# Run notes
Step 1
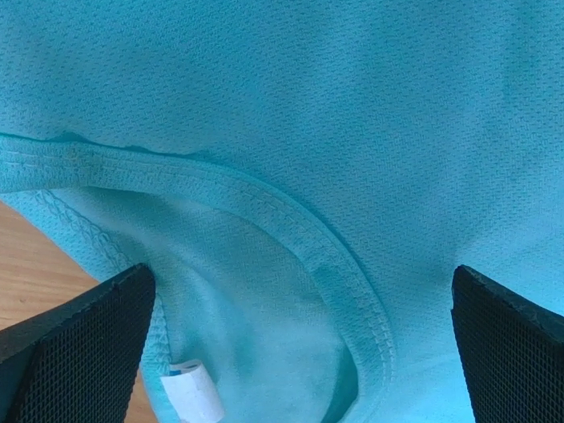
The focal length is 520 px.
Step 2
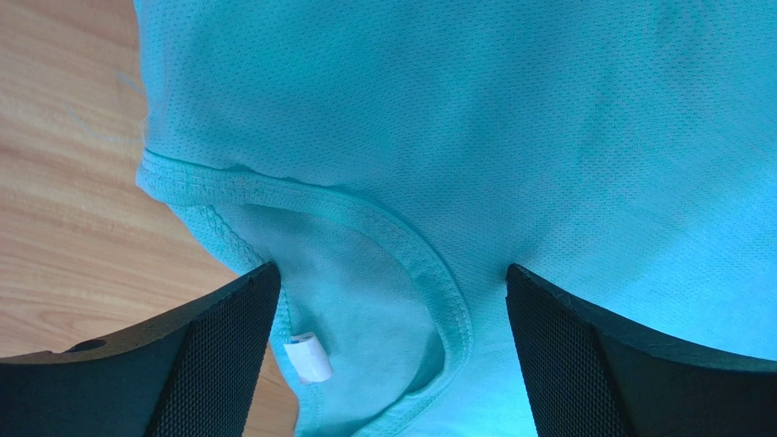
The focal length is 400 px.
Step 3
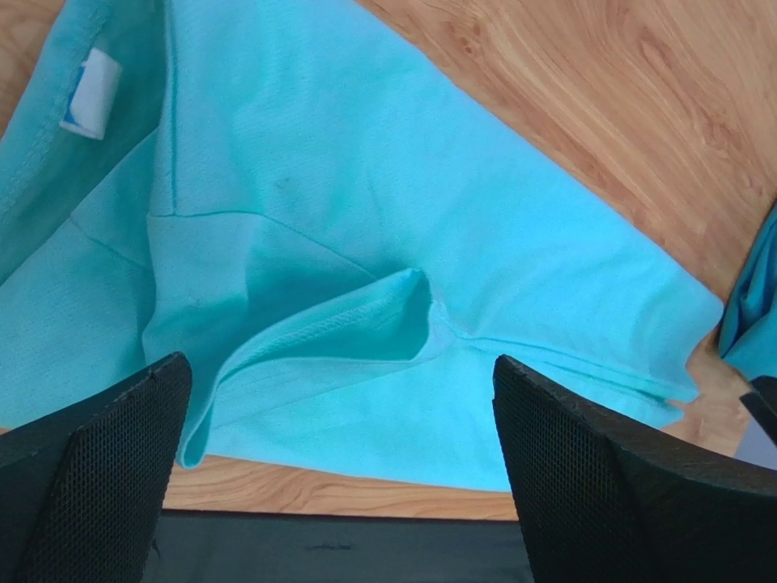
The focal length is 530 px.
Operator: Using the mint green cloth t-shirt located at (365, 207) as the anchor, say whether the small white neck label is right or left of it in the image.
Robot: left
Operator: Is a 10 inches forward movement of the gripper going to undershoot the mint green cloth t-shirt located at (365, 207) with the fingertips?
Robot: no
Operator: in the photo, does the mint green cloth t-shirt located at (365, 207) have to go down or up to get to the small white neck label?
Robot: up
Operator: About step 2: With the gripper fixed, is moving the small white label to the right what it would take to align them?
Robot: yes
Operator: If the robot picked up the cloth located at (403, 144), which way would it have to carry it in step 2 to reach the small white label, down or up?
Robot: down
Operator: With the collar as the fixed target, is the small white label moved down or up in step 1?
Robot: up
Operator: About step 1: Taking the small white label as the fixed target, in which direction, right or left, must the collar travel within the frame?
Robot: left
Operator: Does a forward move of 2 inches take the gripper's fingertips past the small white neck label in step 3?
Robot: no
